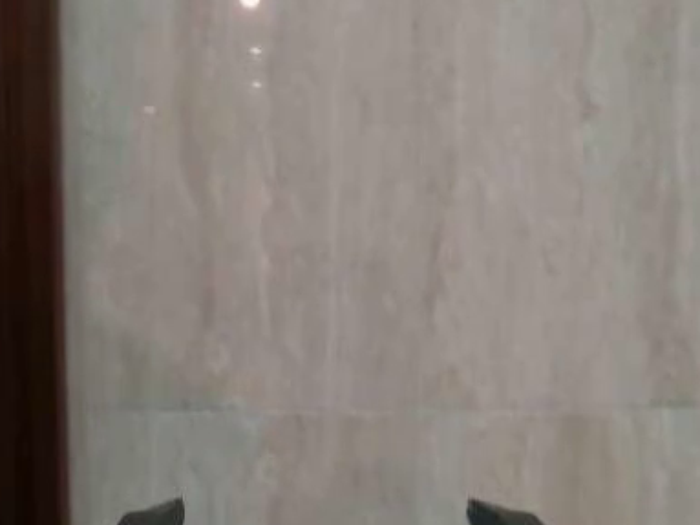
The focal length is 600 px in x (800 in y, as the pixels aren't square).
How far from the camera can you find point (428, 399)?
413 mm

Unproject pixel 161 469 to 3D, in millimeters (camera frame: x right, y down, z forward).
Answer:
(-128, 105, 387)

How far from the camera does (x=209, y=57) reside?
0.39 metres

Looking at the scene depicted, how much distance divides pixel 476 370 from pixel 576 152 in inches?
5.17

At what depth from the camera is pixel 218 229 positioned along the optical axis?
39.3cm

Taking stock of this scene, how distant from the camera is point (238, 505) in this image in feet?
1.29

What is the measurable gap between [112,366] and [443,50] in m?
0.27

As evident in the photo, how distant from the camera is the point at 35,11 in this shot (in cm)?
36.1

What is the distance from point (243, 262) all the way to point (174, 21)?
127mm

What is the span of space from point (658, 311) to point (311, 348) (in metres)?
0.24

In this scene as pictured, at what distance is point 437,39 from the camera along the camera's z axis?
0.41 metres

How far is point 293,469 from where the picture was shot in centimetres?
39.9

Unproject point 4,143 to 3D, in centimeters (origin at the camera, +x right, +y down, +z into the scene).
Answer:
(-21.7, -5.6, 35.9)

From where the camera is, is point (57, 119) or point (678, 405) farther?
point (678, 405)

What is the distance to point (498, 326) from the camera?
1.376ft

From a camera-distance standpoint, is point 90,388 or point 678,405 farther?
point 678,405

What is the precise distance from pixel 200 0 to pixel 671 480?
0.41 meters

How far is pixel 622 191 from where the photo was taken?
431 mm

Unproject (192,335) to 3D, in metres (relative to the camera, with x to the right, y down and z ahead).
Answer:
(-0.106, 0.037, 0.391)

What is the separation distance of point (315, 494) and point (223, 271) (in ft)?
0.43
